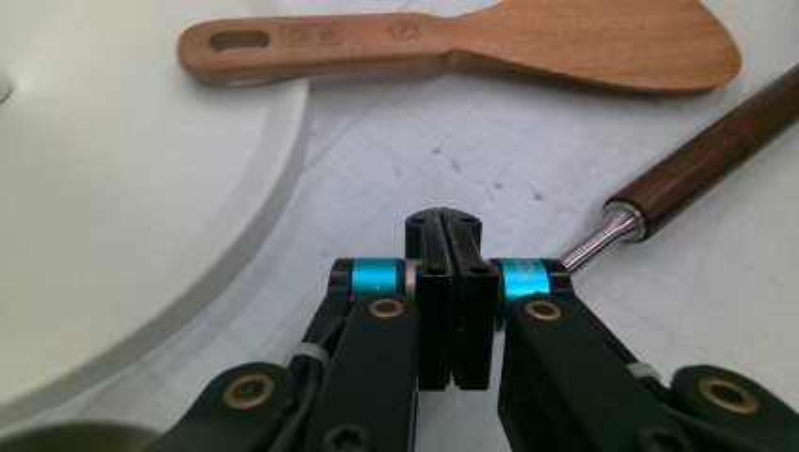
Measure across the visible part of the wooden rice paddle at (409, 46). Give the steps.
Real size ≈ 22.1 cm
Edges: (178, 46), (735, 46)
Apparent size = 735 − 178 = 557 px
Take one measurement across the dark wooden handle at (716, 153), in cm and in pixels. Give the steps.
Real size ≈ 1.7 cm
Edges: (701, 132), (730, 172)
Apparent size = √((730 − 701)² + (172 − 132)²) = 49 px
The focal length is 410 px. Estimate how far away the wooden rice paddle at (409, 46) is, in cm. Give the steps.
Depth = focal length × real size / apparent size = 410 × 22.1 / 557 = 16.3 cm
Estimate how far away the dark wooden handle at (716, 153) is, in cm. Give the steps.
Depth = focal length × real size / apparent size = 410 × 1.7 / 49 = 14.2 cm
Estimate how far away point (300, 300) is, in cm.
11.9
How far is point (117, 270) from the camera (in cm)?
10.9
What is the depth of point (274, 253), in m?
0.125
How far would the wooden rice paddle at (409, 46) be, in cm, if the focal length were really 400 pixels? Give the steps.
Depth = focal length × real size / apparent size = 400 × 22.1 / 557 = 15.9 cm
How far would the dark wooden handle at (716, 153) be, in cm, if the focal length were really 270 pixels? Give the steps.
Depth = focal length × real size / apparent size = 270 × 1.7 / 49 = 9.4 cm
